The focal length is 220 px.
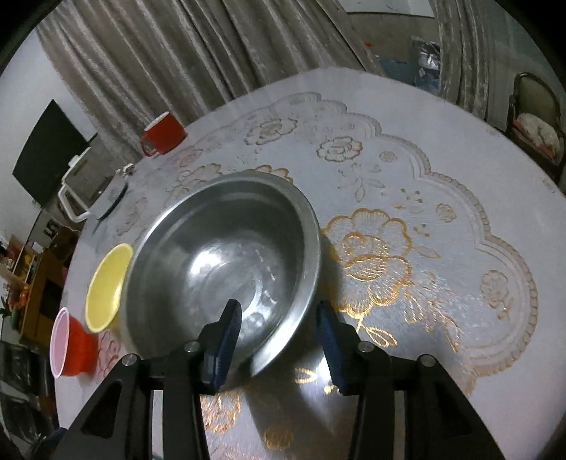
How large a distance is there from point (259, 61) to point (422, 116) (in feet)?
4.96

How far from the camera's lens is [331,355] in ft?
0.27

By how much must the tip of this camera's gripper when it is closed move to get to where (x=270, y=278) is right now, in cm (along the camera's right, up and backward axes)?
(-0.7, 1.3, -3.2)

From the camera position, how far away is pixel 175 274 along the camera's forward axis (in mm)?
182

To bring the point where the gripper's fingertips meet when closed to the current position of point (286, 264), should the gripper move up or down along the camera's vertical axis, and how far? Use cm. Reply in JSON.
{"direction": "up", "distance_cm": 2.4}

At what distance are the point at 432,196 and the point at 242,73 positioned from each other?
1.63 m

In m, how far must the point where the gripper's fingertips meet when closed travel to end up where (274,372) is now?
0.05

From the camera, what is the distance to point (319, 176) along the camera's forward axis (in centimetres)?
21.8

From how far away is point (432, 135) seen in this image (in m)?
0.20

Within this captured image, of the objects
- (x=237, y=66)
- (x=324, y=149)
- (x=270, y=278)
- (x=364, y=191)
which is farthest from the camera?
(x=237, y=66)

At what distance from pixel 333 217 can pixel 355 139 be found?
0.13 metres

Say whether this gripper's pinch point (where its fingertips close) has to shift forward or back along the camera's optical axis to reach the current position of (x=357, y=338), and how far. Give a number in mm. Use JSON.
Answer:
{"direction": "back", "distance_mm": 47}

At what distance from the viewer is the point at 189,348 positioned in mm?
75

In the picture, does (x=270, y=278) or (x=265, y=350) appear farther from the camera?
(x=270, y=278)

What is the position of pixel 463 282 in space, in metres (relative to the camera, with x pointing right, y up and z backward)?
(0.134, -0.025, -0.114)

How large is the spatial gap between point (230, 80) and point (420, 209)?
1661 millimetres

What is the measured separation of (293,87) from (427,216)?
470 millimetres

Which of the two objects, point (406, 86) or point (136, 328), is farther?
point (406, 86)

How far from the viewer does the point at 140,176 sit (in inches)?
18.13

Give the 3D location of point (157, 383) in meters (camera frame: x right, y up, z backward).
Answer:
(-0.046, -0.052, -0.062)

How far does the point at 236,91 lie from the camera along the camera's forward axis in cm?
130.6

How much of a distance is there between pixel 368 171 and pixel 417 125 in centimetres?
12.9

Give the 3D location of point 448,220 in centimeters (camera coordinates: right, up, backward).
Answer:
(14.3, 2.3, -14.2)

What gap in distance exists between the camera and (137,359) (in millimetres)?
63

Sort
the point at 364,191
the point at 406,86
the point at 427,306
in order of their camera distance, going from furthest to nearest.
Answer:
the point at 406,86, the point at 364,191, the point at 427,306

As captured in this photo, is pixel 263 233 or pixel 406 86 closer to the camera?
pixel 263 233

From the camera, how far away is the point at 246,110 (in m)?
0.42
